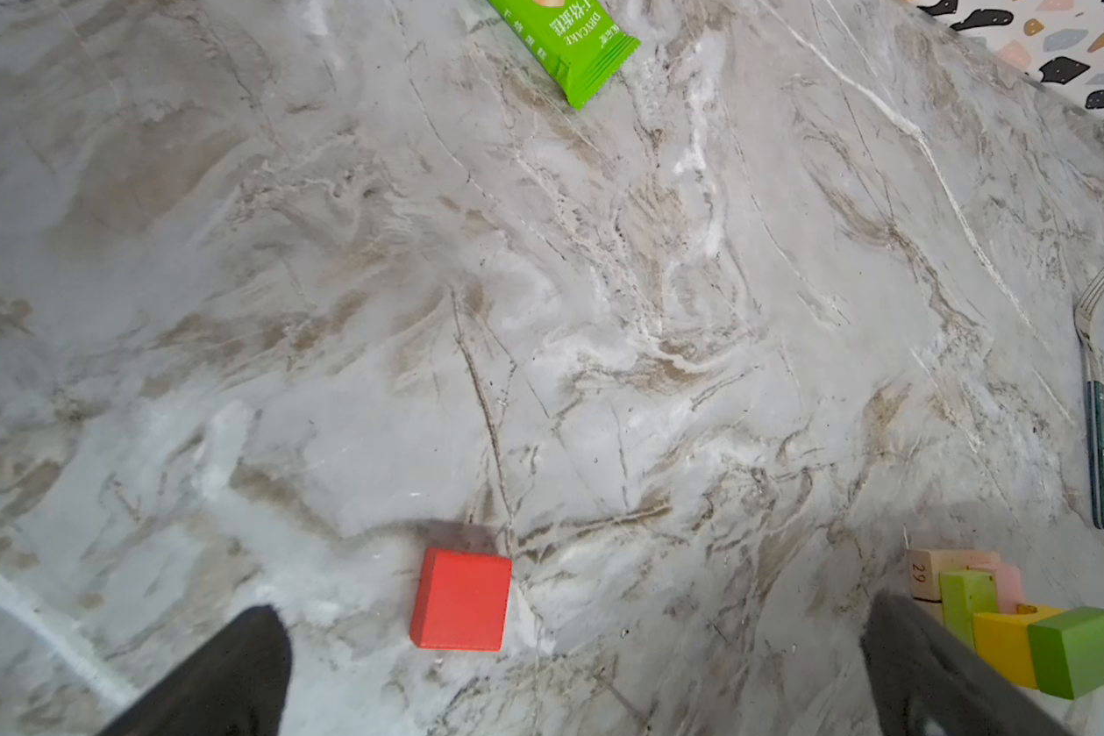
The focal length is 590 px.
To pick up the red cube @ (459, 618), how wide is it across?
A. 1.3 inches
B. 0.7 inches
A.
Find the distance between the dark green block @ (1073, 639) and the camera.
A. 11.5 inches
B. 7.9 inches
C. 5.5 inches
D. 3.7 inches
A.
